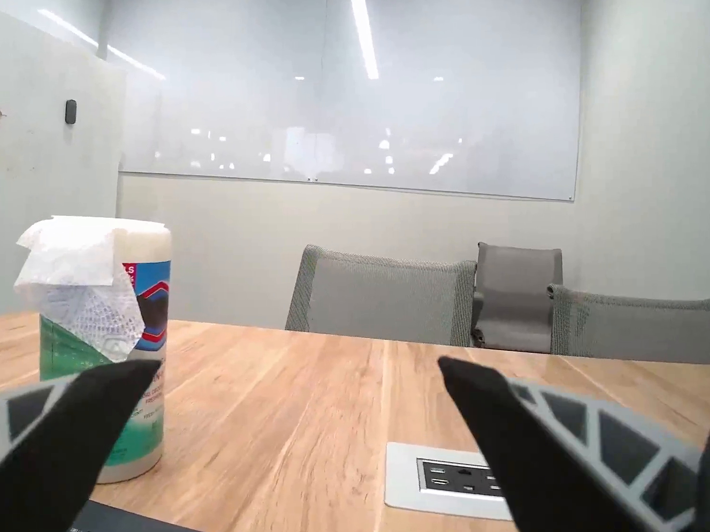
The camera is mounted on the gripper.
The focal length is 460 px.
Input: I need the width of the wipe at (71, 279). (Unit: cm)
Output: Approx. 7.7 cm
